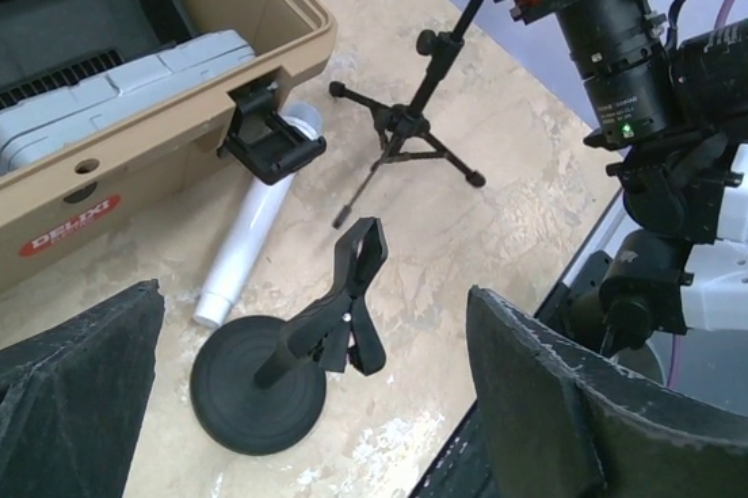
Say the depth of the round-base clip stand at pixel x=279, y=380. Answer: The depth at the round-base clip stand at pixel x=279, y=380 is 468 mm.
left or right of the jaws: the round-base clip stand at pixel x=279, y=380 Answer: Relative to the gripper, the round-base clip stand at pixel x=279, y=380 is on the left.
